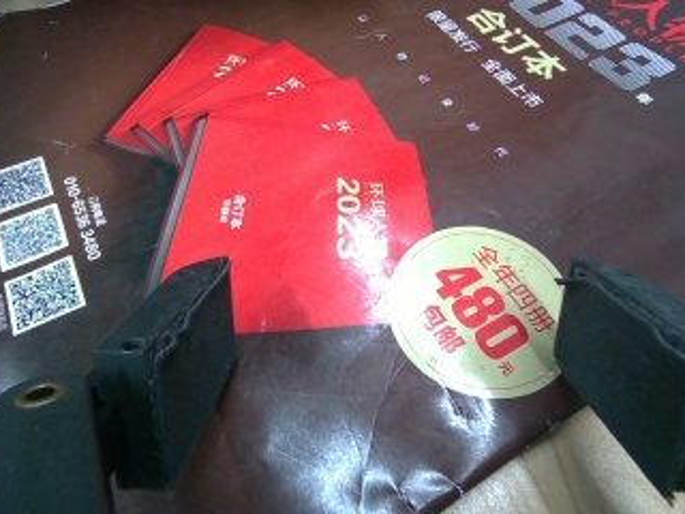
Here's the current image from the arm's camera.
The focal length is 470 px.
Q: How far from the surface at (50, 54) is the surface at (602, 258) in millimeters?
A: Approx. 194 millimeters
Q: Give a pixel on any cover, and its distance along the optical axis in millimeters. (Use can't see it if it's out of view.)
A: (330, 215), 124 millimeters
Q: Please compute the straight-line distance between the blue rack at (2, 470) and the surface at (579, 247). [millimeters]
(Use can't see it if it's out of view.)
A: can't see it
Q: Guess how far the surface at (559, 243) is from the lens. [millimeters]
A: Approx. 116 millimeters
